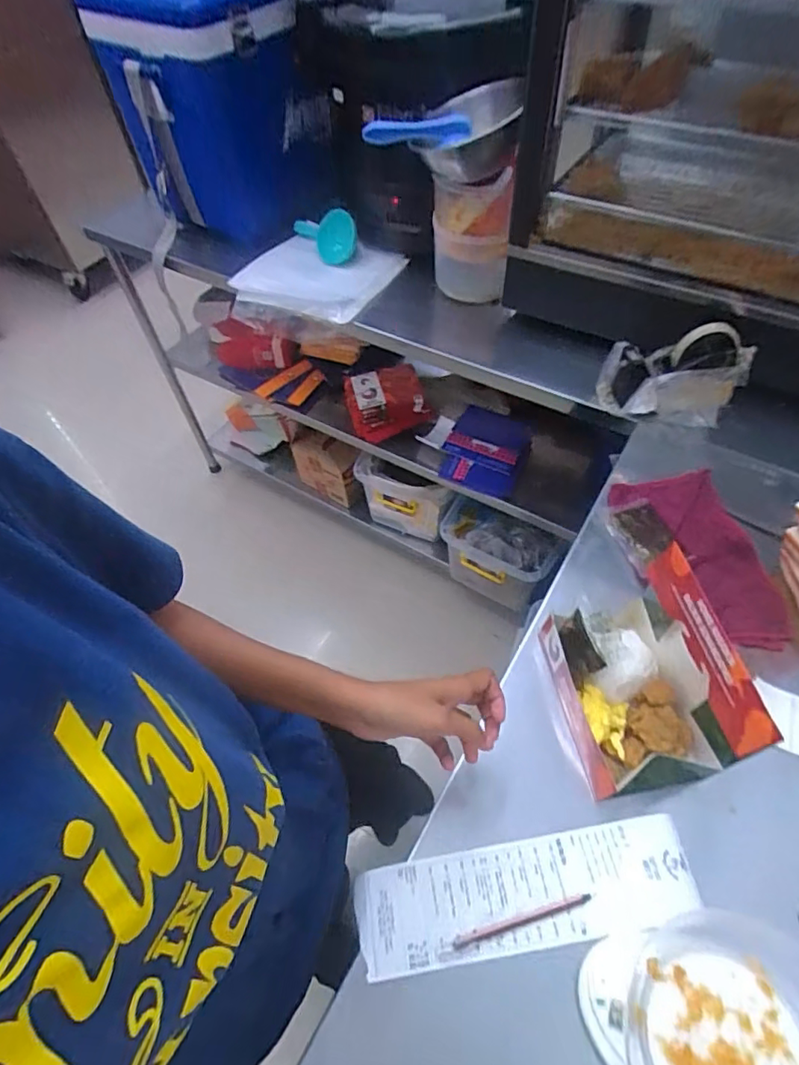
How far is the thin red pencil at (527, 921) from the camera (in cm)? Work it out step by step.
Edge pixels: (452, 945), (591, 896)
Real size parallel to the image plane ≈ 12.5 cm
Size in pixels = √((591 - 452)² + (945 - 896)²) = 147 px
Focal length ≈ 540 px
Depth = focal length · real size / size in pixels = 540 · 12.5 / 147 = 45.9 cm
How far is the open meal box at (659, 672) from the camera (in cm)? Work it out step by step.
Edge pixels: (658, 553), (761, 751)
Real size parallel to the image plane ≈ 20.8 cm
Size in pixels = √((761 - 658)² + (751 - 553)²) = 223 px
Depth = focal length · real size / size in pixels = 540 · 20.8 / 223 = 50.4 cm
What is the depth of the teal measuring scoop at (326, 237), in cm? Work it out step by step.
Edge pixels: (294, 232), (357, 232)
Real size parallel to the image plane ≈ 13.3 cm
Size in pixels = 357 - 294 = 63 px
Depth = focal length · real size / size in pixels = 540 · 13.3 / 63 = 114.0 cm
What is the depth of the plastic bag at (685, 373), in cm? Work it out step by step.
Edge pixels: (599, 372), (750, 372)
Real size parallel to the image plane ≈ 22.3 cm
Size in pixels = 750 - 599 = 151 px
Depth = focal length · real size / size in pixels = 540 · 22.3 / 151 = 79.7 cm
